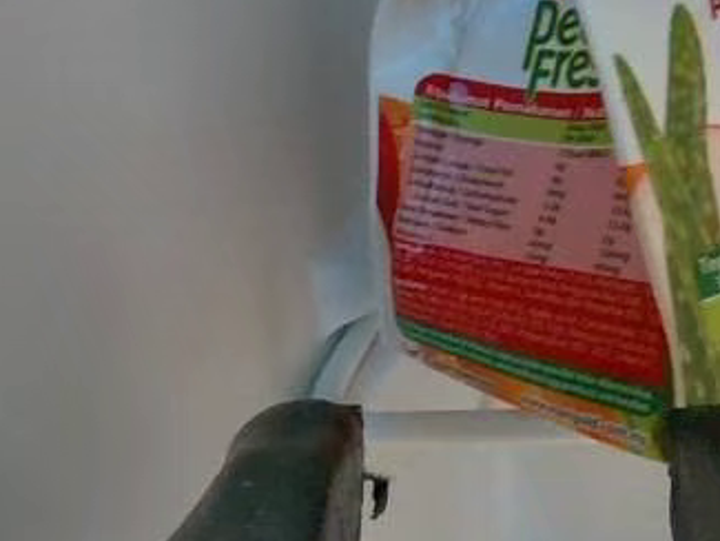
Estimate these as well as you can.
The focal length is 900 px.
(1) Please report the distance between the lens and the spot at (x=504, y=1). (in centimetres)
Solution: approximately 11.6 centimetres
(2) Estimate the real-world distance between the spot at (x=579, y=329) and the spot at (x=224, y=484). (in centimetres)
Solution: approximately 5.7 centimetres
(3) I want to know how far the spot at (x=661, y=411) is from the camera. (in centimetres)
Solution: approximately 10.8 centimetres
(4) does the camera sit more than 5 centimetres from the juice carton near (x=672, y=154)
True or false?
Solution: true
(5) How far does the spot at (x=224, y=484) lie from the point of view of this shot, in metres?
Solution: approximately 0.075 metres
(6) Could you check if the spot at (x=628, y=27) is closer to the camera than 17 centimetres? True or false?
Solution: true
